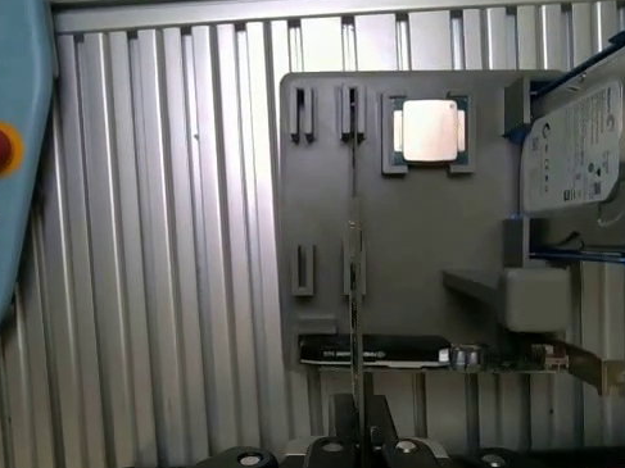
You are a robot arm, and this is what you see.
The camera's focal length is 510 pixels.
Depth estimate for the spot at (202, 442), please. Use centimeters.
Approx. 37.5cm
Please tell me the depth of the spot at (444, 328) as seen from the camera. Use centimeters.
Approx. 36.3cm
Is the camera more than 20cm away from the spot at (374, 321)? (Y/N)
Y
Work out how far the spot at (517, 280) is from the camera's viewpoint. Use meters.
Approx. 0.228m
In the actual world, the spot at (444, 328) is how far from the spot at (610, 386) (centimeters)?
Approx. 13.1cm
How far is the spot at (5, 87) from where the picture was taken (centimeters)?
Approx. 34.4cm
